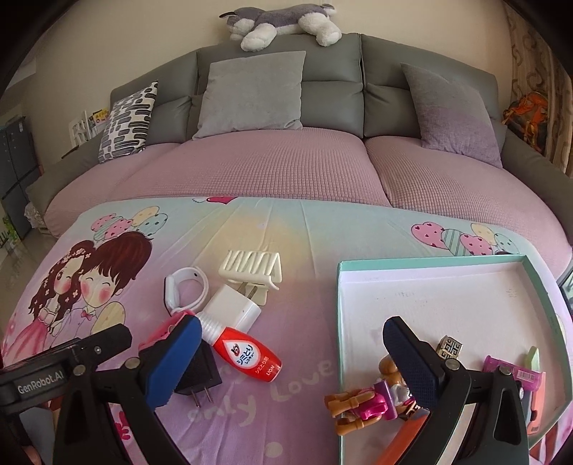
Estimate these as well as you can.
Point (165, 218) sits 12.5 in from the camera.
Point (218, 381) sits 5.9 in from the camera.
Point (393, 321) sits 3.8 in from the camera.
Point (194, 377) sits 5.4 in from the camera.
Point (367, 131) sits 29.2 in from the camera.
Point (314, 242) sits 10.3 in from the camera.
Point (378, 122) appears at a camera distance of 27.3 in.
